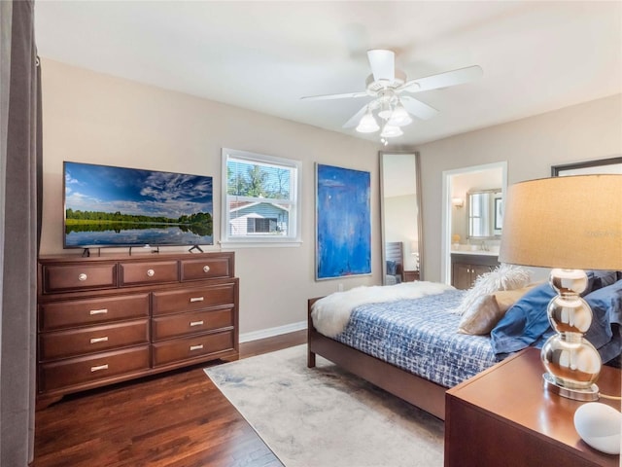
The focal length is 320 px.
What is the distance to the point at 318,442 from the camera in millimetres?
1916

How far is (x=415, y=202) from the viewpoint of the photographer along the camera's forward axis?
16.7ft

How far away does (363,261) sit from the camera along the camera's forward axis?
4.84m

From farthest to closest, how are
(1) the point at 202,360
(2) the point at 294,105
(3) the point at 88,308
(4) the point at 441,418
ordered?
(2) the point at 294,105 → (1) the point at 202,360 → (3) the point at 88,308 → (4) the point at 441,418

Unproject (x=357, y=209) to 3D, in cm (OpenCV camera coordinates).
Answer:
(70, -36, 478)

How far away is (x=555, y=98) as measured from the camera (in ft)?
11.1

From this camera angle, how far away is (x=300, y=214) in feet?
13.8

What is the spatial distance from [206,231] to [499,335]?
263cm

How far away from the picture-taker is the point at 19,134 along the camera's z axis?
3.37ft

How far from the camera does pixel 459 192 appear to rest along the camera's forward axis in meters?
6.02

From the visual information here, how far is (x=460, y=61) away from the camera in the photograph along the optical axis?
2.69 meters

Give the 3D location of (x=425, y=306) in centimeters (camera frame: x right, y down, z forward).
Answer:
(96, 62, 266)

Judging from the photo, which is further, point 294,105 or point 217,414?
point 294,105

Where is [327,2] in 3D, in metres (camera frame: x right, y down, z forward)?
(0.10, -1.47, 2.01)

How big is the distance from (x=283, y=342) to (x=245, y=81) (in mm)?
2816

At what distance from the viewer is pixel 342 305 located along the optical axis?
2.67 meters

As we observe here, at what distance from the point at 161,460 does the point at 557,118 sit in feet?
16.1

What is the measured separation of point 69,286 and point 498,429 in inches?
108

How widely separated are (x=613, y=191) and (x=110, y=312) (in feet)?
9.92

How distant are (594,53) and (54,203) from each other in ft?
15.3

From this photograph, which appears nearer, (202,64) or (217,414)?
(217,414)

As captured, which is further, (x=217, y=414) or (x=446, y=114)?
(x=446, y=114)

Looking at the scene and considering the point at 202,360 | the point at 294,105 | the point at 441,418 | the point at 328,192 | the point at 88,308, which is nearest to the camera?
the point at 441,418
